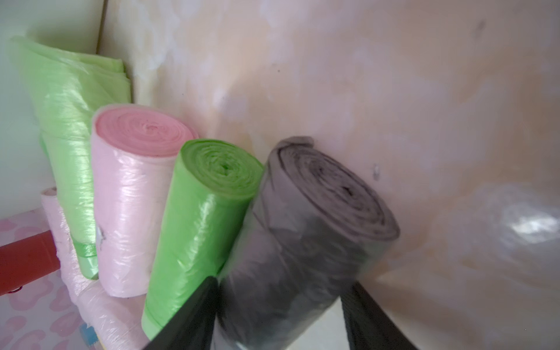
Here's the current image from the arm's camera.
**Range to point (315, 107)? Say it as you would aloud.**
Nine centimetres

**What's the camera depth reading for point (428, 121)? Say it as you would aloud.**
Seven centimetres

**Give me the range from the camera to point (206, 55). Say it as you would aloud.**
Eleven centimetres

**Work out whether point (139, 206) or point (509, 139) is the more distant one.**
Point (139, 206)

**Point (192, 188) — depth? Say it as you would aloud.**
Eight centimetres

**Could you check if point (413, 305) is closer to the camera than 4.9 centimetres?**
Nope

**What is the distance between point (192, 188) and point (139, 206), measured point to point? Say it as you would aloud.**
Five centimetres

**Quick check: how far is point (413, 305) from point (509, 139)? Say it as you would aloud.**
Seven centimetres

